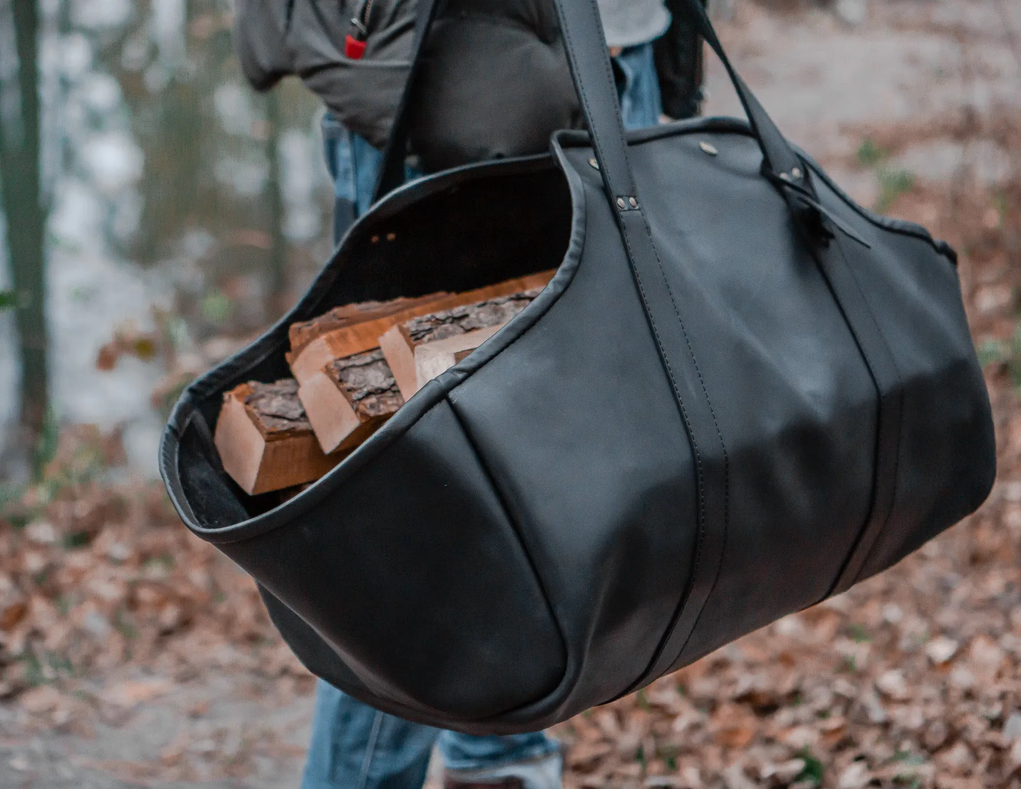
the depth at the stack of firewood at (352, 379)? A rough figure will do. 105 centimeters
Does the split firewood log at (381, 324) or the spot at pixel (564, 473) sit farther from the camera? the split firewood log at (381, 324)
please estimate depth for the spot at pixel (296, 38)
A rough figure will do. 114 centimeters
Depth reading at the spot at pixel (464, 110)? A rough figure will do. 112 centimeters
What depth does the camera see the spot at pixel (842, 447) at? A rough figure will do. 102 centimeters
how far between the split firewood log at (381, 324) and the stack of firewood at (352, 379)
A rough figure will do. 7 centimeters
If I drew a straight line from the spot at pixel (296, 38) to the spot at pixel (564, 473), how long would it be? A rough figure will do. 44 centimeters
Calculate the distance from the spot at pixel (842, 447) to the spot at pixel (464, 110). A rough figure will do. 36 centimeters
